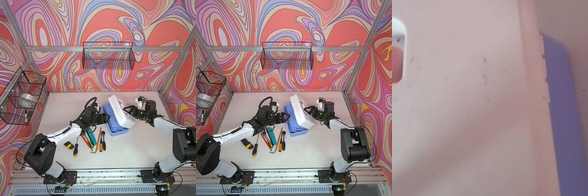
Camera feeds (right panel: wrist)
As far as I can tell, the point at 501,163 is 3.3 inches from the camera.
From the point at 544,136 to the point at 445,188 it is 1.5 inches.
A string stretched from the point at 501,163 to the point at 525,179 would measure 0.3 inches.
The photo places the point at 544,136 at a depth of 3.5 inches.
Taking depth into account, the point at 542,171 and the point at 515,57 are 1.5 inches apart.
